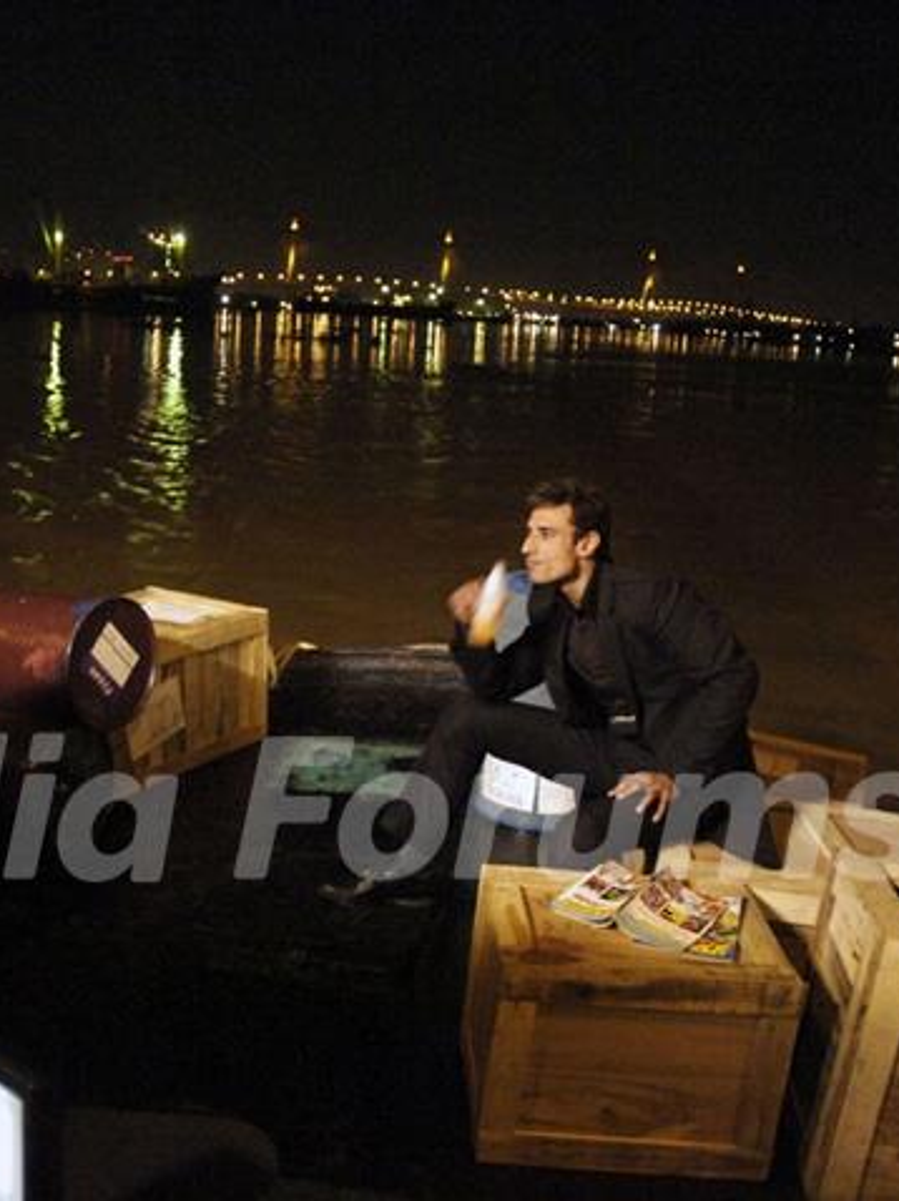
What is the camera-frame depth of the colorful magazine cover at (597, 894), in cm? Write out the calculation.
Opposite edges: (616, 861), (575, 921)
Physical size across the line of sight ≈ 22.0 cm
Apparent size = √((616 - 575)² + (921 - 861)²) = 73 px
Focal length ≈ 1220 px
Distance = focal length × physical size / apparent size = 1220 × 22.0 / 73 = 367.7 cm
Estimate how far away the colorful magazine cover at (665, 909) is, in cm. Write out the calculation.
Opposite edges: (615, 919), (728, 945)
Physical size across the line of sight ≈ 33.6 cm
Apparent size = √((728 - 615)² + (945 - 919)²) = 116 px
Distance = focal length × physical size / apparent size = 1220 × 33.6 / 116 = 353.4 cm
